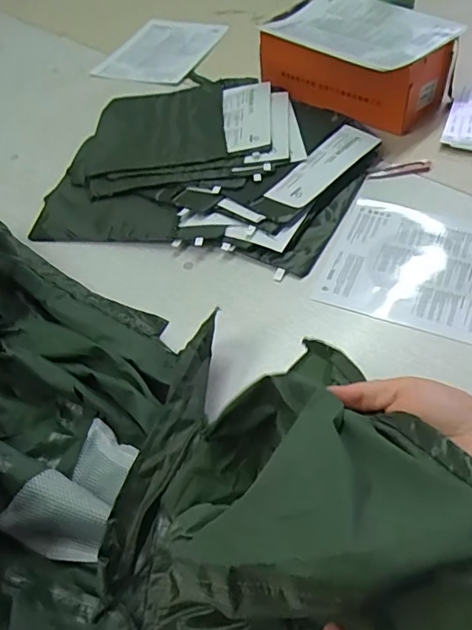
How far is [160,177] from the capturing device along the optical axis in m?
0.79

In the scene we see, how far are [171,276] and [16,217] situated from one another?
0.29 m

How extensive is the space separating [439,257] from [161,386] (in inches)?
15.87

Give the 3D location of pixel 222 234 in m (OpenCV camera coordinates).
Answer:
(-0.019, -0.111, 0.710)

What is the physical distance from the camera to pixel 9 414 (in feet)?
1.82

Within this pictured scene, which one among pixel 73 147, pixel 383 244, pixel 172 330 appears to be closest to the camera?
pixel 172 330

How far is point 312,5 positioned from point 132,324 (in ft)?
2.10

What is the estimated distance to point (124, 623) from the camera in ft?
1.27

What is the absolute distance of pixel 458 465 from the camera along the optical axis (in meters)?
0.26

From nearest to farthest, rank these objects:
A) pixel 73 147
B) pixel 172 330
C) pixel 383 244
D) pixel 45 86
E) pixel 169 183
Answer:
pixel 172 330, pixel 383 244, pixel 169 183, pixel 73 147, pixel 45 86

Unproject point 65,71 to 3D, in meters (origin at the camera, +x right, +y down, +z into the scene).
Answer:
(-0.359, -0.514, 1.097)

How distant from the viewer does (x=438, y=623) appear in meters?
0.27

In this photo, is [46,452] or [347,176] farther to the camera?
[347,176]

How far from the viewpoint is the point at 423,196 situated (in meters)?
0.77

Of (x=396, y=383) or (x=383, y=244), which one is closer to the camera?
(x=396, y=383)

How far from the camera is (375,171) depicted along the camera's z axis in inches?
31.56

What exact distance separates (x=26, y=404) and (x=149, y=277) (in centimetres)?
22.5

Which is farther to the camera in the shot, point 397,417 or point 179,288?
point 179,288

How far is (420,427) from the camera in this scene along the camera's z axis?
0.932 feet

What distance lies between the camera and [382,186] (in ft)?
2.56

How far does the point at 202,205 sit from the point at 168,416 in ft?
1.20

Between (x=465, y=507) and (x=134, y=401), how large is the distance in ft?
1.16

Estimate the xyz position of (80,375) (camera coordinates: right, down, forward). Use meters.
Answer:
(-0.166, 0.065, 0.549)
